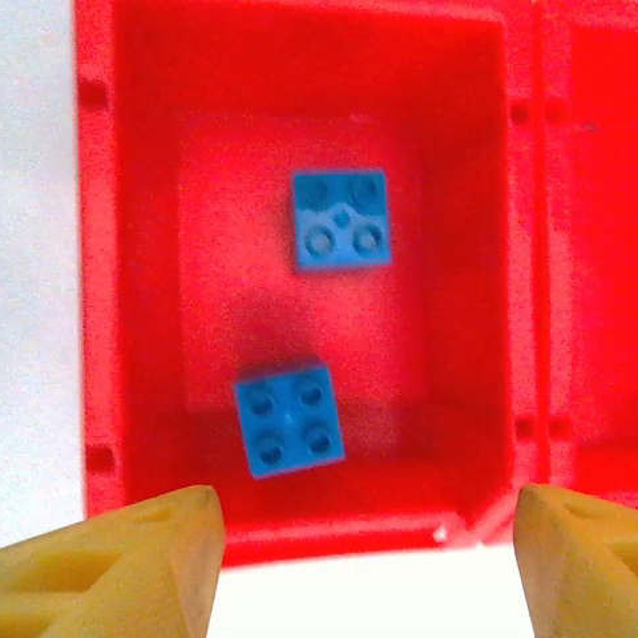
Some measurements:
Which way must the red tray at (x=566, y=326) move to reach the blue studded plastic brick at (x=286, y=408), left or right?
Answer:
left
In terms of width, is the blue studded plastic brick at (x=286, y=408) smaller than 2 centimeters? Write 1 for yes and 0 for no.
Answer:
0
